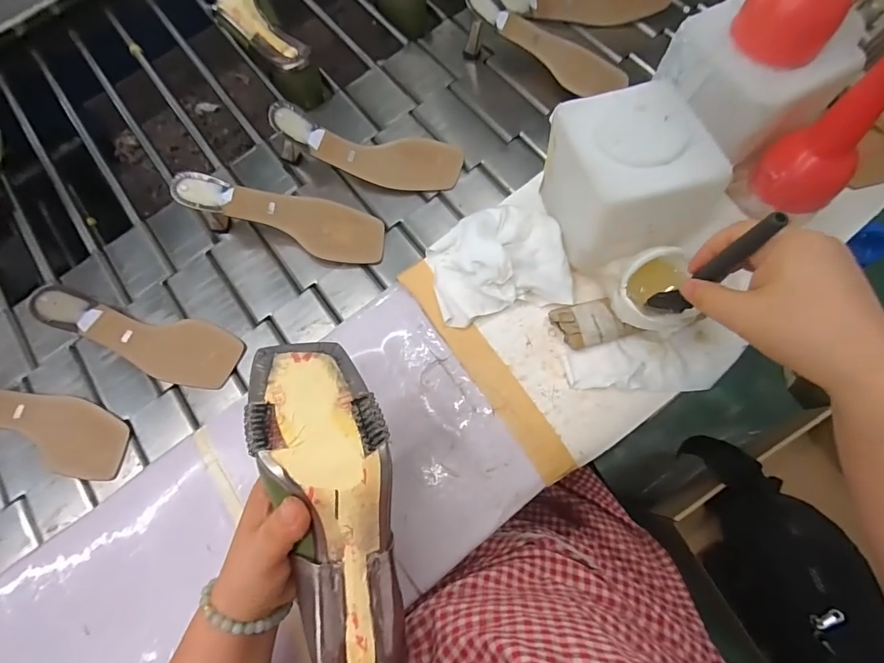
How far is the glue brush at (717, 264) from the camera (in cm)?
31.5
